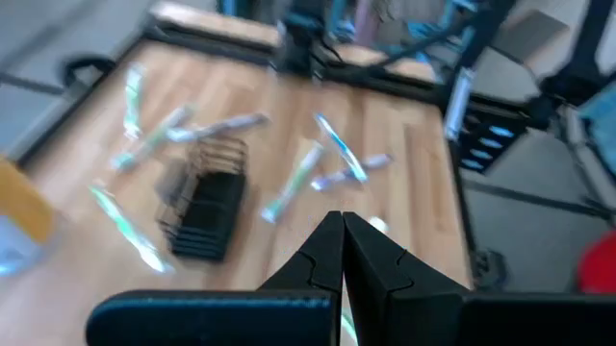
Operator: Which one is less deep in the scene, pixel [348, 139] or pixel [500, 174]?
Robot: pixel [348, 139]
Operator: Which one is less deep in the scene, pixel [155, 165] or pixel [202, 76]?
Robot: pixel [155, 165]
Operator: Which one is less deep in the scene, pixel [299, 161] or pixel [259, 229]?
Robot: pixel [259, 229]
